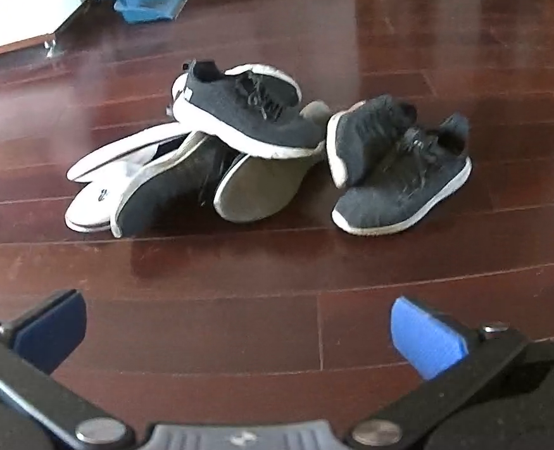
Seen from the camera, the point at (142, 249) lies at a depth of 711 mm.
A string stretched from the point at (32, 401) to the point at (189, 117) would measure 701 mm.
The camera's distance to the point at (225, 392) comes out to 532 mm.
The point at (276, 399) sits 520 mm from the camera.
The estimated depth of the point at (157, 172) from the camera is 689 mm.
The distance from the camera to the point at (365, 350) is 552 mm.
